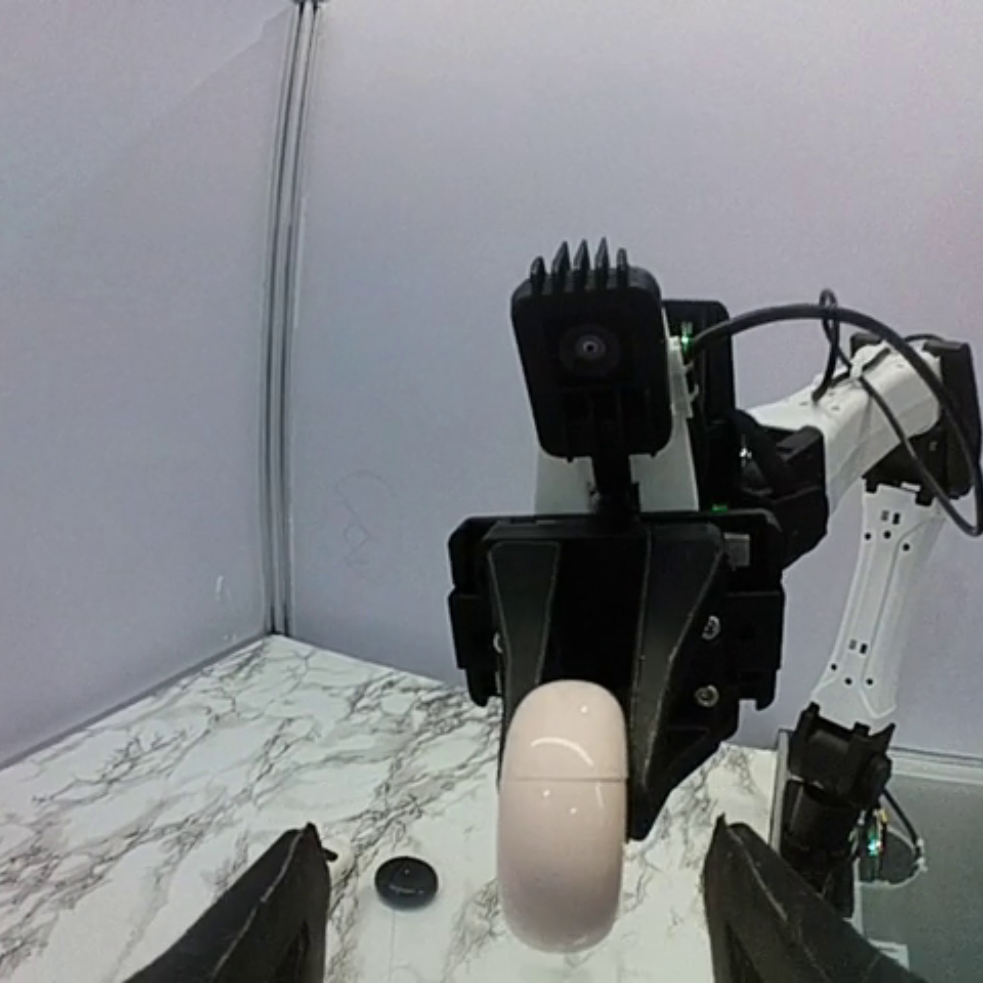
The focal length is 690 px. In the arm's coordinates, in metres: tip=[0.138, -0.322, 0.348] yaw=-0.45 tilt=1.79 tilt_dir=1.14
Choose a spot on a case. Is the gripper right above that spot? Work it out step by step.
Case: pixel (564, 820)
Spot straight below the gripper: (516, 865)
Offset right in the image ≈ 0.006 m
Offset up in the image ≈ 0.003 m
Image right, in the arm's axes = (cos(yaw), sin(yaw)) = (cos(-0.45), sin(-0.45)) = (0.900, -0.435)
Image up, in the arm's axes = (-sin(yaw), cos(yaw)) = (0.435, 0.900)
Move = offset right × image right + offset up × image up = 0.006 × (0.900, -0.435) + 0.003 × (0.435, 0.900) = (0.007, 0.000) m
Target = tip + move = (0.138, -0.322) + (0.007, 0.000) = (0.145, -0.322) m
Length of the move = √(0.007² + 0.000²) = 0.007 m
Lined up (within 0.02 m)? 0.007 < 0.02, so yes
